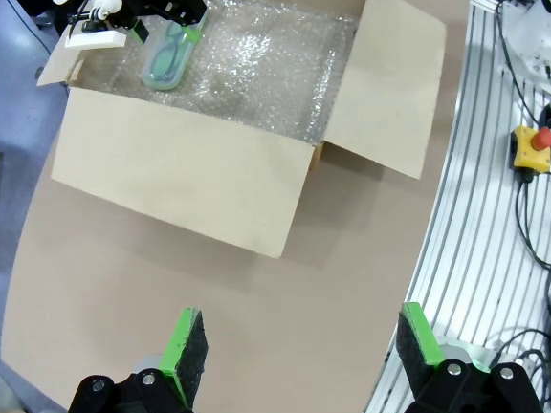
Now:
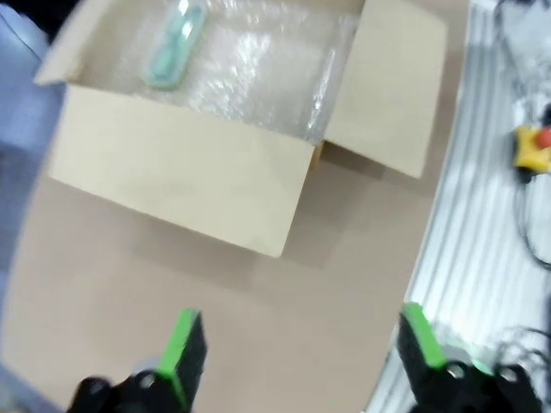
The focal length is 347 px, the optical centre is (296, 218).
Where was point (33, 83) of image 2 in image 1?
[35, 85]
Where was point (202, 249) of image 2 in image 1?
[202, 250]
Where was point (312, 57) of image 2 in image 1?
[312, 58]
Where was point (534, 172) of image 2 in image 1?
[534, 172]
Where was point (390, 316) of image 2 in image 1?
[392, 319]
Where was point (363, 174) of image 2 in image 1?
[363, 174]
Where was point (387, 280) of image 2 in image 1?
[387, 280]
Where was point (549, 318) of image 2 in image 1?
[548, 318]
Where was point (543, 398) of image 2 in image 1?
[541, 396]
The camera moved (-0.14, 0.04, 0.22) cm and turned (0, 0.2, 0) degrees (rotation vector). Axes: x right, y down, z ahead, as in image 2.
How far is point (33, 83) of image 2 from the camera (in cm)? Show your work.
Match in image 1: (35, 85)
Lens distortion: too large to triangulate
Depth by eye ≈ 140.4 cm
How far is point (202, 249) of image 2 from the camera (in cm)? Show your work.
Match in image 1: (202, 250)
Lens distortion: small
Corrected for the turn = (202, 250) rotated by (0, -0.2, 0) degrees = (201, 250)
Disparity in x = 201 - 202 = -1 px, too small to triangulate
Depth by eye ≈ 44.5 cm
